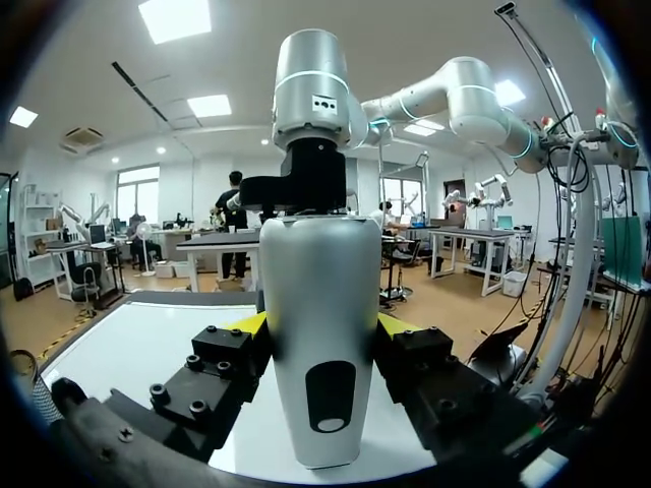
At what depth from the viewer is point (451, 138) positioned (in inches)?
146.03

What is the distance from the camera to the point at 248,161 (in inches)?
186.24

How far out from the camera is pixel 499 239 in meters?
1.98

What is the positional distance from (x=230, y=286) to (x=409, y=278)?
2.54 meters

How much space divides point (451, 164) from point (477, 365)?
6207 millimetres

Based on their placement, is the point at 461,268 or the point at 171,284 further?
the point at 461,268

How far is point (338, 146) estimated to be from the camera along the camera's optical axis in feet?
0.80

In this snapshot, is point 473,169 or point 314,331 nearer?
point 314,331

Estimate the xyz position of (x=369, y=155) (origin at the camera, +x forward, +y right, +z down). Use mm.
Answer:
(5036, 1118, -2069)

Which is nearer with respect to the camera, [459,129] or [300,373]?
[300,373]

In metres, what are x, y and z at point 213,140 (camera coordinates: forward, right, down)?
(3.549, -2.221, -1.924)

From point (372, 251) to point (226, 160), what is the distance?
5368 mm

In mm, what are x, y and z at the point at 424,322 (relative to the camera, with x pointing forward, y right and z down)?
(1709, 911, 781)

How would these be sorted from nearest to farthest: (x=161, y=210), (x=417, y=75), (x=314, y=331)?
(x=314, y=331), (x=417, y=75), (x=161, y=210)

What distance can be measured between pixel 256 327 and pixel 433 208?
621.1 centimetres

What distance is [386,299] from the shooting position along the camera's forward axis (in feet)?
7.43

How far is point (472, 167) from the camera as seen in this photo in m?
4.67

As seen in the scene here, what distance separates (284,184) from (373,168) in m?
5.51

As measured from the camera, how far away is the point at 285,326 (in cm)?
8.5

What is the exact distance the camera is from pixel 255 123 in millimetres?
3274

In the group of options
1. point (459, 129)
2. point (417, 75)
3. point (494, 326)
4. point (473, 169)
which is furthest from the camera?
point (473, 169)

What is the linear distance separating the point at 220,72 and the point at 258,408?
277.2cm

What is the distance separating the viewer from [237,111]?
2720 millimetres
